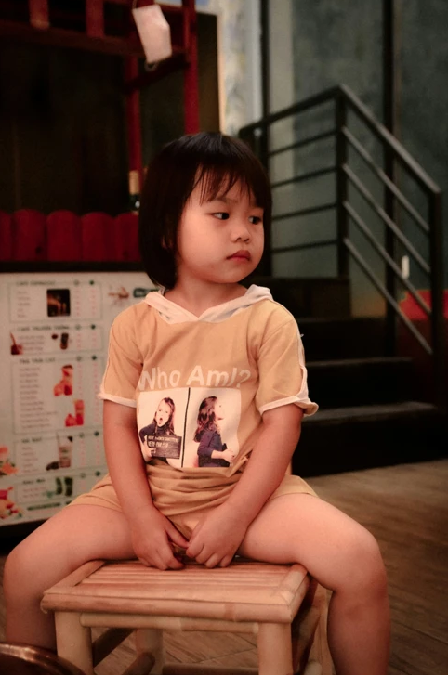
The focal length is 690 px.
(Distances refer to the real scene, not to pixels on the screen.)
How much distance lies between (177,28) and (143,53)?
0.83ft

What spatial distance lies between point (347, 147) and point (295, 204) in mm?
580

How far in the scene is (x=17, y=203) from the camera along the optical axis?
342cm

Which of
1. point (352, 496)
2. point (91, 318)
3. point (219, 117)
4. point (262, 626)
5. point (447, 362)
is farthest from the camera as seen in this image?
point (219, 117)

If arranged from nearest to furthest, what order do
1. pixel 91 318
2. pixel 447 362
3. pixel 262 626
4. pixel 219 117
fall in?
pixel 262 626 → pixel 91 318 → pixel 447 362 → pixel 219 117

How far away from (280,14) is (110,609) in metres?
4.51

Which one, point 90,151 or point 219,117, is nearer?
point 90,151

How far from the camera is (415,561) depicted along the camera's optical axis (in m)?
1.86

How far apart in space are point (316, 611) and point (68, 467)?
1.27 m

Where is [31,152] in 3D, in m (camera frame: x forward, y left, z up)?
(3.46, 0.97, 0.93)

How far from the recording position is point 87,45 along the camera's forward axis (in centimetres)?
227

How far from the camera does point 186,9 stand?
94.1 inches

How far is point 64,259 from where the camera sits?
6.90ft

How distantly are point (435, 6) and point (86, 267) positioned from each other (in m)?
3.55

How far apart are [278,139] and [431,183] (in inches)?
60.7

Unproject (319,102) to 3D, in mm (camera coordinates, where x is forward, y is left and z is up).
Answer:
(3828, -529, 1304)

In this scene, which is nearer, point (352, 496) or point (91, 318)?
point (91, 318)

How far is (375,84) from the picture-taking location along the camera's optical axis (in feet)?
14.5

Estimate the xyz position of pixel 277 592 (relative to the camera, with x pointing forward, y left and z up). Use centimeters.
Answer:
(70, -5, -26)

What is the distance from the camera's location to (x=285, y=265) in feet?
15.4

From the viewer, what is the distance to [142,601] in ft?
2.36

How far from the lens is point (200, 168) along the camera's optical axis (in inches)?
36.4

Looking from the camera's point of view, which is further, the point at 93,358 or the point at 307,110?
the point at 307,110
